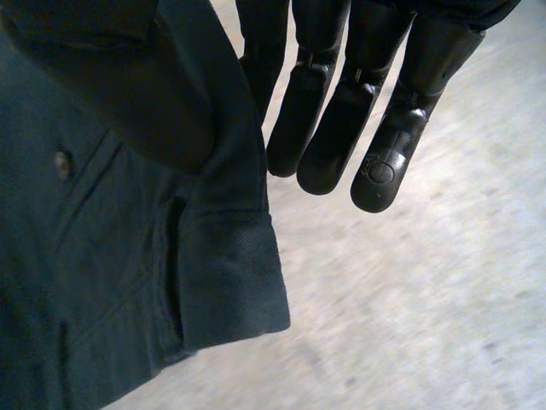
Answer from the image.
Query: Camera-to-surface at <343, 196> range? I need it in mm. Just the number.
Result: 612
